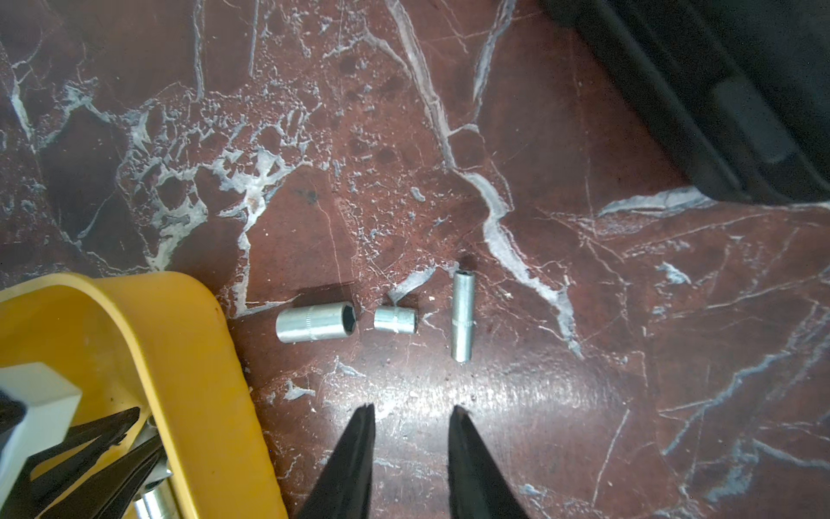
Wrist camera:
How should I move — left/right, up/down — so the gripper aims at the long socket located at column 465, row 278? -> 3.0 centimeters right, 0.6 centimeters up
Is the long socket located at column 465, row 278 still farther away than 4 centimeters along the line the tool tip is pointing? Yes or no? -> yes
